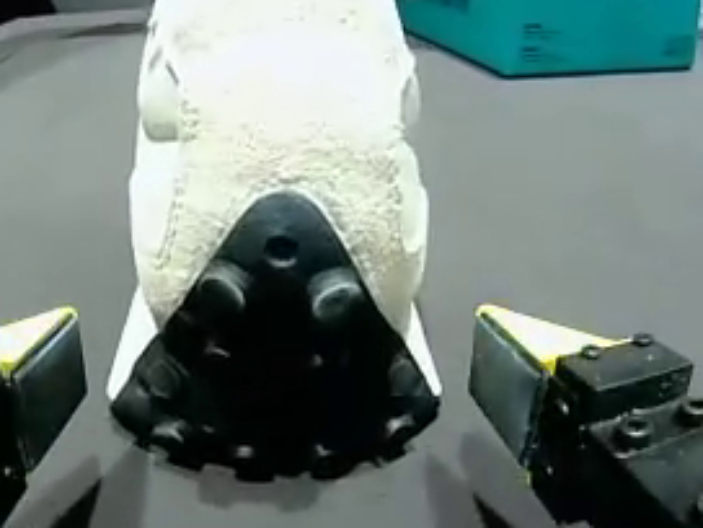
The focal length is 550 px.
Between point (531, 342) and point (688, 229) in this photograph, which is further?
point (688, 229)

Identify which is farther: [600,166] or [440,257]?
[600,166]

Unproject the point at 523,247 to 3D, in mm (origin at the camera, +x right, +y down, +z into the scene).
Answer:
(75, -5, 233)

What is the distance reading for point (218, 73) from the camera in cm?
11.0

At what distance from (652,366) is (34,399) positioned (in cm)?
10.3

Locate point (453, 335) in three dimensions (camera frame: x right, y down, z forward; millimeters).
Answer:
(35, 25, 185)

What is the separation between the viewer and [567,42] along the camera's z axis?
1.557ft

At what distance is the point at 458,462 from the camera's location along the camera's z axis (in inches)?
5.53

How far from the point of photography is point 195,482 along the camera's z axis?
0.428ft

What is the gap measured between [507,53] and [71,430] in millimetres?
465

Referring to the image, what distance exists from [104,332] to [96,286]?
0.030 m

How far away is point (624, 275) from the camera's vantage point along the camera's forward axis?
8.38 inches

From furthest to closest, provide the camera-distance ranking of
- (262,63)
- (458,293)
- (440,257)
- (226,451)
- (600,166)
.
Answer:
(600,166) > (440,257) > (458,293) > (226,451) > (262,63)

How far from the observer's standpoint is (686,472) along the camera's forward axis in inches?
2.08

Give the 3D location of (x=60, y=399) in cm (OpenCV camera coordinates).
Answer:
(-5.8, 3.2, 10.2)

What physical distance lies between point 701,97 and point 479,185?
34.8 cm

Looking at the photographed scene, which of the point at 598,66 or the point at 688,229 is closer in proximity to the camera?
the point at 688,229

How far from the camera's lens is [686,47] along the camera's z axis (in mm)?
530

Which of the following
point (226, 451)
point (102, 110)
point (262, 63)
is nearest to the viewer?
point (262, 63)

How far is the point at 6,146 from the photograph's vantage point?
0.993 ft

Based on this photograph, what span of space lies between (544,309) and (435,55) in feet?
1.383

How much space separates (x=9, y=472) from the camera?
0.253ft

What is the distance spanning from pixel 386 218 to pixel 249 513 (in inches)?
3.10
